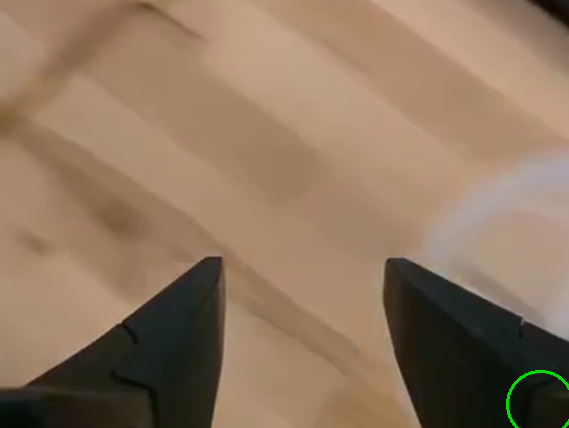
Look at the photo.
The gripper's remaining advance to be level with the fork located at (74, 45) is 20.5 centimetres.
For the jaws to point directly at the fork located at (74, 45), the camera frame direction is up.
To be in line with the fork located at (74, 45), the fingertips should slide 12.2 centimetres to the left.
